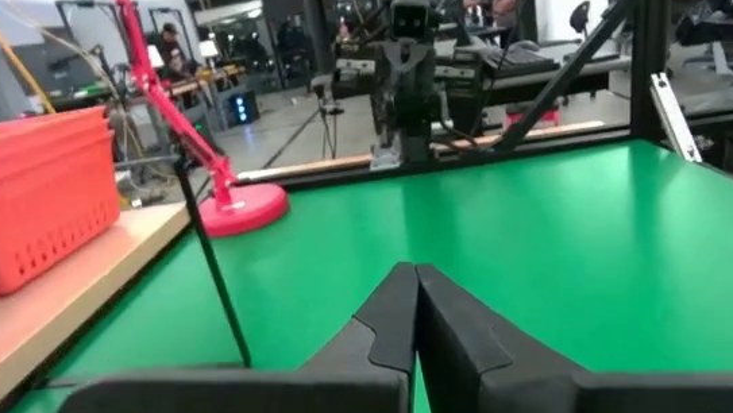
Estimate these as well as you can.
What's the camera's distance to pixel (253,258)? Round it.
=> It's roughly 22 inches from the lens.
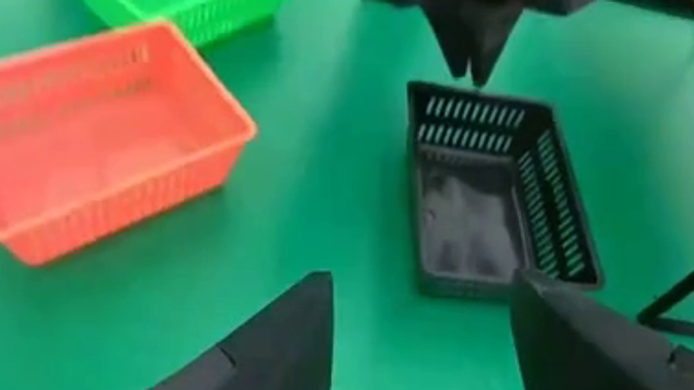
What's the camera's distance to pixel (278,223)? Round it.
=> It's roughly 15 inches from the lens.
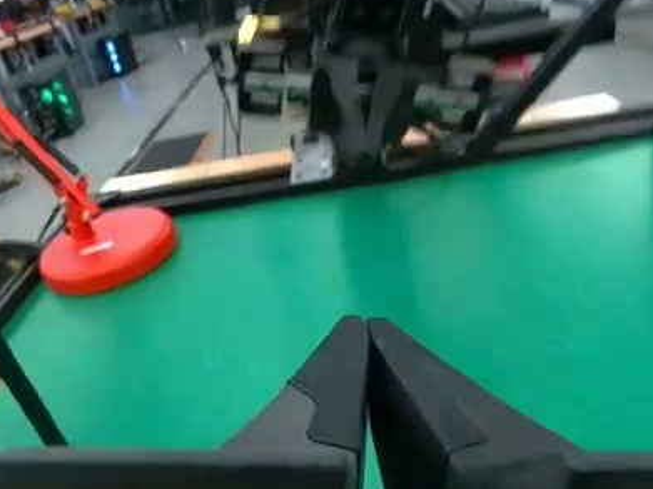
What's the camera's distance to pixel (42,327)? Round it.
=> It's roughly 20 inches from the lens.
